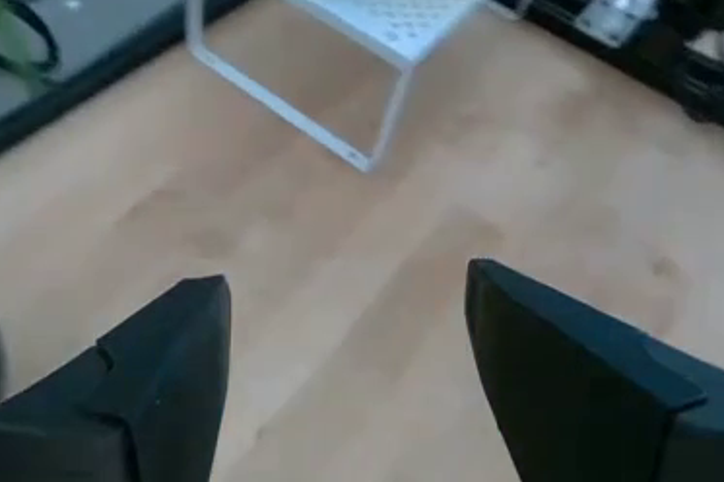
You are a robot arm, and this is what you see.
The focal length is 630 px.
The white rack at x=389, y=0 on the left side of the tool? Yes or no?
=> no
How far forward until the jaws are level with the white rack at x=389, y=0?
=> The white rack at x=389, y=0: 39 cm.
